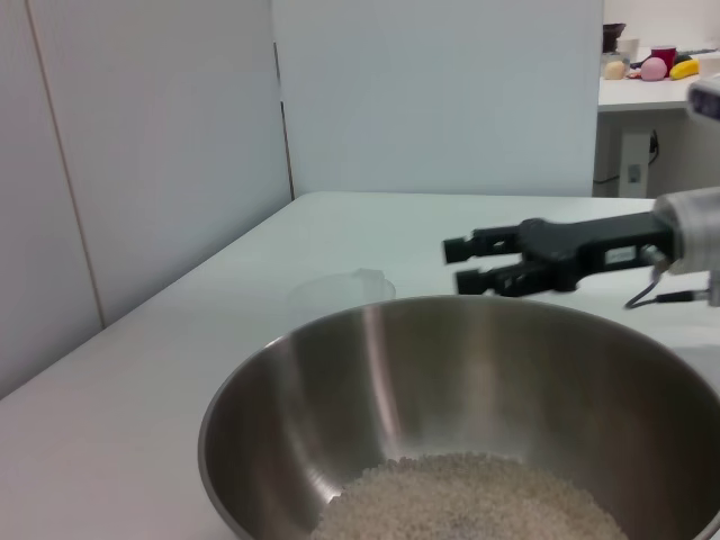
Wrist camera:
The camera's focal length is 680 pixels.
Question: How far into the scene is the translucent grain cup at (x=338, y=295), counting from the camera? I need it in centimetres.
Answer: 60.2 cm.

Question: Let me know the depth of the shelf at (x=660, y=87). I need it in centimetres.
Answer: 171.5 cm.

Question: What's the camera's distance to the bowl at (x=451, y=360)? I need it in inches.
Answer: 15.9 in.

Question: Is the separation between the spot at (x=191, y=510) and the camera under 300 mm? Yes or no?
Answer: No.

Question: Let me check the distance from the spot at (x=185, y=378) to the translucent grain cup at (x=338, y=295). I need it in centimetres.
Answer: 15.6 cm.

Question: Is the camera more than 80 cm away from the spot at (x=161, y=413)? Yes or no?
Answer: No.

